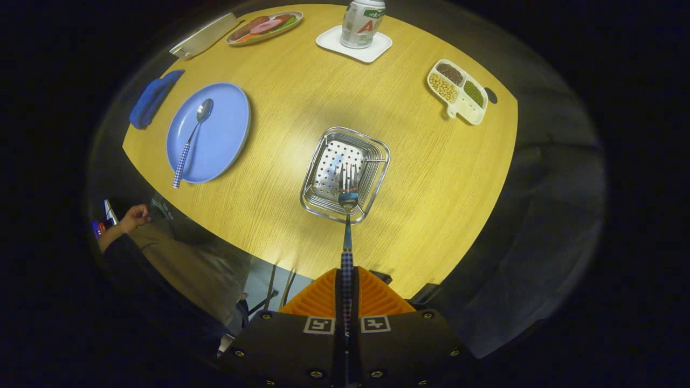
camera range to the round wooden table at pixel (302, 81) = 22.8 centimetres.
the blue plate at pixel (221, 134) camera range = 22.6 centimetres.
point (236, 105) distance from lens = 21.3 centimetres.
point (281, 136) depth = 25.0 centimetres.
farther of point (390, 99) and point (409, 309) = Point (390, 99).
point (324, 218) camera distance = 29.0 centimetres.
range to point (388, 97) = 25.2 centimetres.
